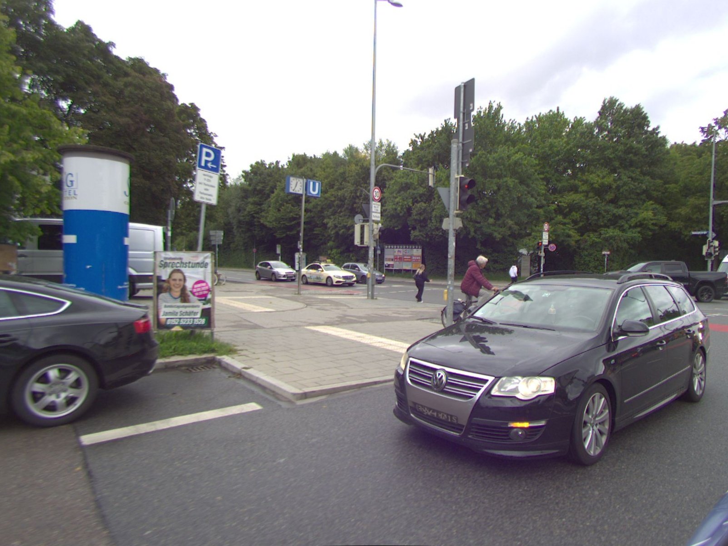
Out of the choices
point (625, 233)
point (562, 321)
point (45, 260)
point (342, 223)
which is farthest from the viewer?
point (342, 223)

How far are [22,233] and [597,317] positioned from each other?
13549 mm

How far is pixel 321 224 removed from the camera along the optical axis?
53680 millimetres

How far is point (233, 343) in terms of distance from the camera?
7.91m

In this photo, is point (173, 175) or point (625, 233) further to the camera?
point (625, 233)

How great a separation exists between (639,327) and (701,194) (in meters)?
42.7

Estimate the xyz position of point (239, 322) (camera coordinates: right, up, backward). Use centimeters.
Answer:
(-283, -109, -1040)

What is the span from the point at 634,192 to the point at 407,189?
19.1 metres

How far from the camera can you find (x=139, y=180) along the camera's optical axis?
2262cm

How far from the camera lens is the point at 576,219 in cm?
3959

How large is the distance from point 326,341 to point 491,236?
3094cm

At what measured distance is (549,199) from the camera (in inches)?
1732

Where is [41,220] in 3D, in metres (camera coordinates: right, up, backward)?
(-9.32, 1.45, -13.37)

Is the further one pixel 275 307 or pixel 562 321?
pixel 275 307

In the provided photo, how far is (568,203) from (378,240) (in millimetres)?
17662

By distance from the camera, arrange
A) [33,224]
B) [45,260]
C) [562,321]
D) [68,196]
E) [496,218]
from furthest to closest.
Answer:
[496,218]
[45,260]
[33,224]
[68,196]
[562,321]

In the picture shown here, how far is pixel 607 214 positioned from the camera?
37140 mm

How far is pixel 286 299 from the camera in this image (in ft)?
54.1

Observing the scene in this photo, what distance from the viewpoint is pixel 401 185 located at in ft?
131

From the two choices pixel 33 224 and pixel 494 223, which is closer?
pixel 33 224

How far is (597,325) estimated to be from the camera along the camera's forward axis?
4782 mm

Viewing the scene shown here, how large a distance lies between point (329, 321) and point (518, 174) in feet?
97.3

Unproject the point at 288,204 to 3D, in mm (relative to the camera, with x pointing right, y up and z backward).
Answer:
(-8772, 7661, -52705)
